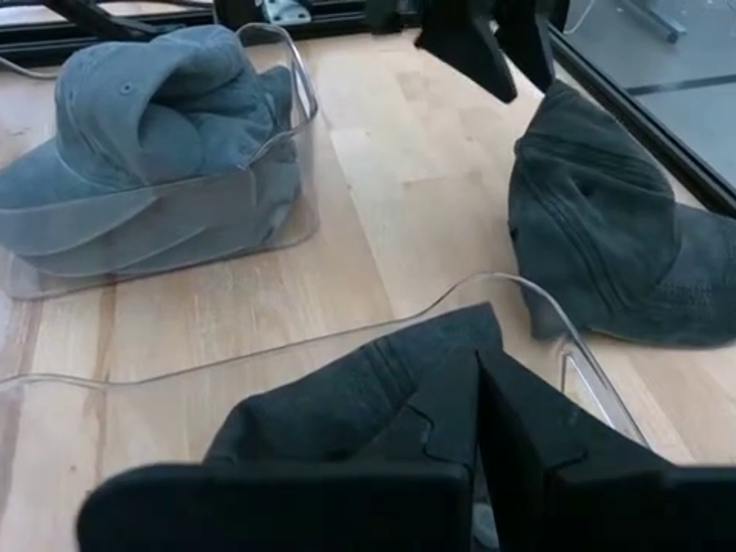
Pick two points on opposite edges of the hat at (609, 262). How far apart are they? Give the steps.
True span ~ 10.8 cm
Opposite edges: (568, 315), (669, 187)
Span in pixels = sqrt((669 - 568)**2 + (315 - 187)**2) = 163 px
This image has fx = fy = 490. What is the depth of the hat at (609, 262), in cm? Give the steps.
Distance from the camera = focal length * true span / span in pixels = 490 * 10.8 / 163 = 32.5 cm
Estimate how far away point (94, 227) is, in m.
0.328
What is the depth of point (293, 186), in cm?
38.4
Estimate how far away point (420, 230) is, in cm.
40.9
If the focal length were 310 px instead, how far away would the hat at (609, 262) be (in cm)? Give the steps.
Distance from the camera = focal length * true span / span in pixels = 310 * 10.8 / 163 = 20.5 cm
